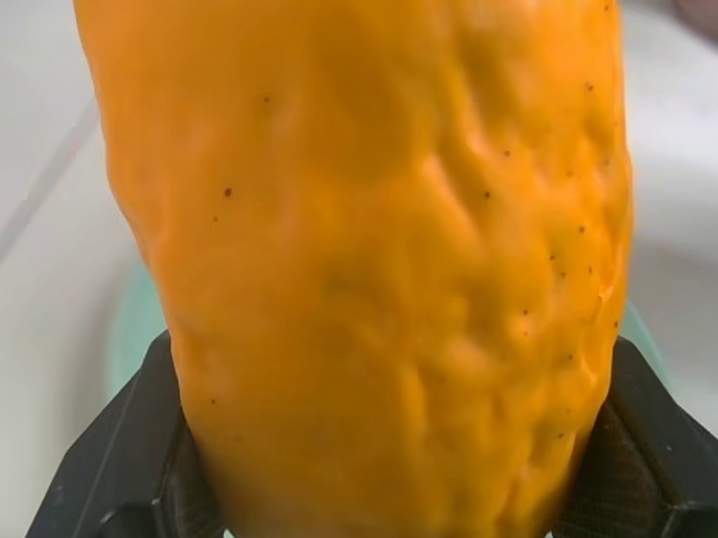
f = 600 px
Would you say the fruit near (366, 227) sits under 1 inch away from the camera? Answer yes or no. no
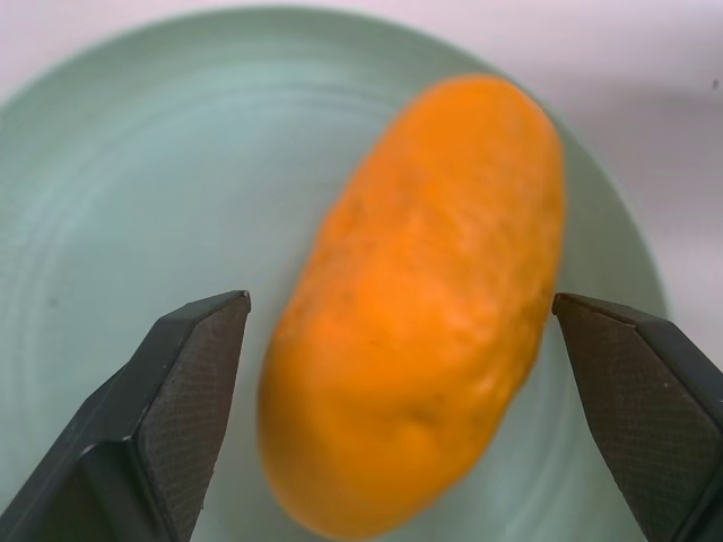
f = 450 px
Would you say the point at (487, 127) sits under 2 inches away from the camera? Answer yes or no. no
